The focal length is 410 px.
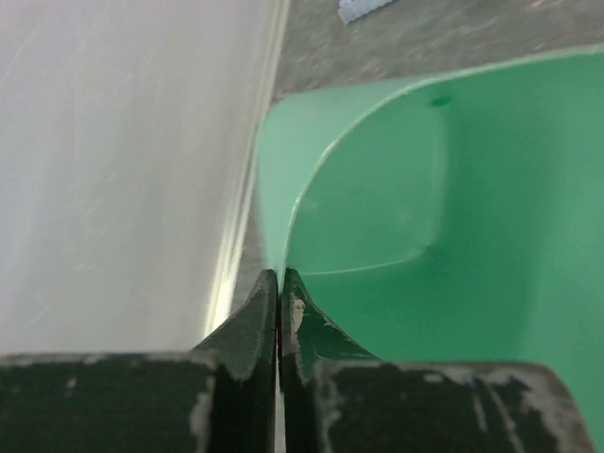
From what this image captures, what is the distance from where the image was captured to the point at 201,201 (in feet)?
1.938

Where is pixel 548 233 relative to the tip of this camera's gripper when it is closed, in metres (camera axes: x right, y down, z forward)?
(0.140, -0.015, 0.073)

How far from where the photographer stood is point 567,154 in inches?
8.01

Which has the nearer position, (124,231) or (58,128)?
(58,128)

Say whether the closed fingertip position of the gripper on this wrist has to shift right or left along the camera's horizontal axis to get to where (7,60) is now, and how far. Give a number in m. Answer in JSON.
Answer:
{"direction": "left", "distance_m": 0.266}

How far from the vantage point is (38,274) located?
1.368ft

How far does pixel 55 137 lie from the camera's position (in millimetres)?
410

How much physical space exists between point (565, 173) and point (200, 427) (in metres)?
0.230

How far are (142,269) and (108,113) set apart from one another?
19.8cm

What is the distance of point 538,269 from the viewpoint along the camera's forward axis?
8.94 inches

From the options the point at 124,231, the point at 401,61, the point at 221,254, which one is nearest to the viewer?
the point at 401,61

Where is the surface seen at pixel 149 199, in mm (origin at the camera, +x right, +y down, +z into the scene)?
(-197, -35, 517)

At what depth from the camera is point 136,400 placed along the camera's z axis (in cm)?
3.0

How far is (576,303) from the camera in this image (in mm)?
211

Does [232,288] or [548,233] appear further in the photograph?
[232,288]

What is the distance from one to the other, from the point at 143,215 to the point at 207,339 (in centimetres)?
46.9

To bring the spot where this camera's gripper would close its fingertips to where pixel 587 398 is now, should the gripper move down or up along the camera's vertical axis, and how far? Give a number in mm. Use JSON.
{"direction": "down", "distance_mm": 63}

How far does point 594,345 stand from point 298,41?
48.0 centimetres

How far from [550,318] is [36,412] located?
0.244 meters

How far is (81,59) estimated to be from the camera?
0.420 m

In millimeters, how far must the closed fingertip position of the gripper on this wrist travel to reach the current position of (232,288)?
434

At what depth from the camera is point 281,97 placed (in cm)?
54.6

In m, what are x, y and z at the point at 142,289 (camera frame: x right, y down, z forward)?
(-0.212, 0.083, 0.530)

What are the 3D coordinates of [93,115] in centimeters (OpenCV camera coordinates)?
(-23.0, -12.2, 43.9)

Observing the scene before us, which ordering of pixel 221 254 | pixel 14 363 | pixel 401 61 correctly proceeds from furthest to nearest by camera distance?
pixel 221 254 → pixel 401 61 → pixel 14 363

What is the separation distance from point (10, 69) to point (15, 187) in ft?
0.363

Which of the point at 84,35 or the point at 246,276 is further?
the point at 246,276
